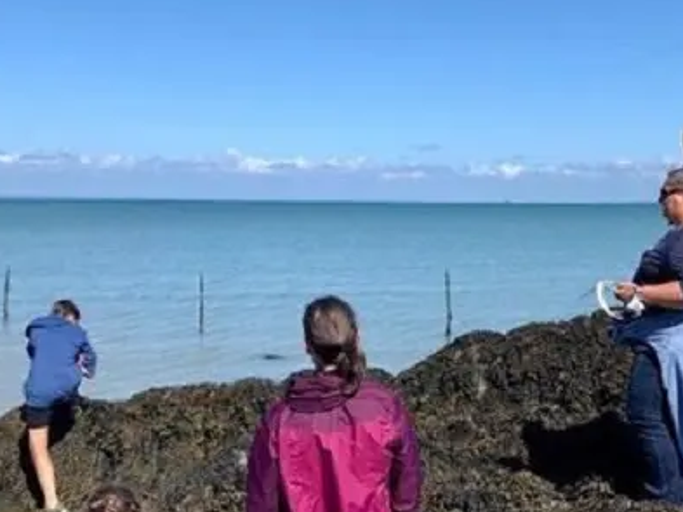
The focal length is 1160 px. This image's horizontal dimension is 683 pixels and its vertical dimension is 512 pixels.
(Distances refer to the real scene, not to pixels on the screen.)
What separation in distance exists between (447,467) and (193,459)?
264 cm

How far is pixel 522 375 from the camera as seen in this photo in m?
9.77

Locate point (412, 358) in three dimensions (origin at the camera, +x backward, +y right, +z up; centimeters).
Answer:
(-2781, 172, -248)

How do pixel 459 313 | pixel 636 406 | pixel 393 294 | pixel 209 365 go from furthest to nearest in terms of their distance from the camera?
pixel 393 294 > pixel 459 313 > pixel 209 365 > pixel 636 406

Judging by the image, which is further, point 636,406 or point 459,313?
point 459,313

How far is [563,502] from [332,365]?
11.5ft

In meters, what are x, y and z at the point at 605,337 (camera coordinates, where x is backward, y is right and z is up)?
(-10.07, 2.34, -0.72)

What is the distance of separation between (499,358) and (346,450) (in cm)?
621

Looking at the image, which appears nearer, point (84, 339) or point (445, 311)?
point (84, 339)

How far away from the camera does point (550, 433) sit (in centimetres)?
856

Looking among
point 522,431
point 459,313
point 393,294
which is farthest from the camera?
point 393,294

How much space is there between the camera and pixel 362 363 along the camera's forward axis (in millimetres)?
4133

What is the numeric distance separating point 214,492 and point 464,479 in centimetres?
161

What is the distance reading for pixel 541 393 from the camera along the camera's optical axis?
945 centimetres

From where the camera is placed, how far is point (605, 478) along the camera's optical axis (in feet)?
24.6

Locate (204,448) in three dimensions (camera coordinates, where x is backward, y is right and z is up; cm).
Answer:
(-981, -116, -163)

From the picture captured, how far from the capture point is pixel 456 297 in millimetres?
44302

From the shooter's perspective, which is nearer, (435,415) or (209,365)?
(435,415)

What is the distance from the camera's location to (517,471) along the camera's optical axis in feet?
26.2

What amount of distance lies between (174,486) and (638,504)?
120 inches

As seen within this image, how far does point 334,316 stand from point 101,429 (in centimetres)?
644

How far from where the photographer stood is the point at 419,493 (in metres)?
4.32

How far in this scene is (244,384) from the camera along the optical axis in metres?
10.8
